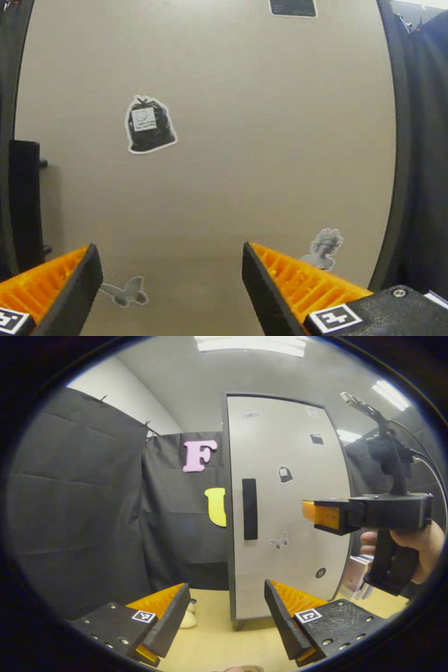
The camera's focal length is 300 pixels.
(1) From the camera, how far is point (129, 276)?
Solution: about 26cm
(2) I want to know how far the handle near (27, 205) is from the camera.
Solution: about 20cm
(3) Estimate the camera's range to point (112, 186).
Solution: about 24cm
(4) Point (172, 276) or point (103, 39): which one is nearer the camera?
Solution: point (103, 39)
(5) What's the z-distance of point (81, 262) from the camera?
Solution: about 13cm
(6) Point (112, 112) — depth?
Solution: about 23cm
